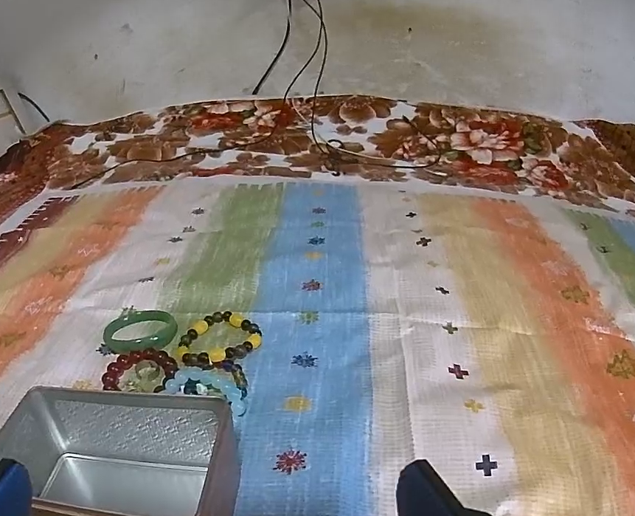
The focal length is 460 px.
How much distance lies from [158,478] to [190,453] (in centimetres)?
3.1

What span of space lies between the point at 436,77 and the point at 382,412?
3.397 feet

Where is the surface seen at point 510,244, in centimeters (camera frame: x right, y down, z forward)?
(28.0, -2.9, 61.3)

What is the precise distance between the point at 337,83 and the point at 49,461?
1.13m

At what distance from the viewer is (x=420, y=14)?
105.6 cm

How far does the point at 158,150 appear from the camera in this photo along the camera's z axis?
100.7 cm

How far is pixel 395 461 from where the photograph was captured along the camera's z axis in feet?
0.96

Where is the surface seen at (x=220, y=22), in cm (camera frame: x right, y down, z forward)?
(-22.6, -65.7, 110.9)

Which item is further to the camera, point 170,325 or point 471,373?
point 170,325

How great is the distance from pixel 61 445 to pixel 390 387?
26.6 cm

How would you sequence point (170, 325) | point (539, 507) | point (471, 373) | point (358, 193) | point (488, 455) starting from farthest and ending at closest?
point (358, 193)
point (170, 325)
point (471, 373)
point (488, 455)
point (539, 507)

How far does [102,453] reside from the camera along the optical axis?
0.28m

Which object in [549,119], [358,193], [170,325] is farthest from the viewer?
[549,119]

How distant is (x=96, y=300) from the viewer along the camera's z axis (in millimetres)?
474

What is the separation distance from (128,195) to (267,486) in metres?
0.67

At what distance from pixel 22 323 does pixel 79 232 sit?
0.822ft

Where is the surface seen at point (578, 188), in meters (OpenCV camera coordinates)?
(0.597, -0.179, 0.898)

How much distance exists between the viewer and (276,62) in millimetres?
1156

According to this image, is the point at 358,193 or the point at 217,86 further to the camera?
the point at 217,86

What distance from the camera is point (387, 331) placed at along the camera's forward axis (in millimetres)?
432

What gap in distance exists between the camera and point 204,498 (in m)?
0.19

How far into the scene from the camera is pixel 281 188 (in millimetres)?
790

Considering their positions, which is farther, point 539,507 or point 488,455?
point 488,455
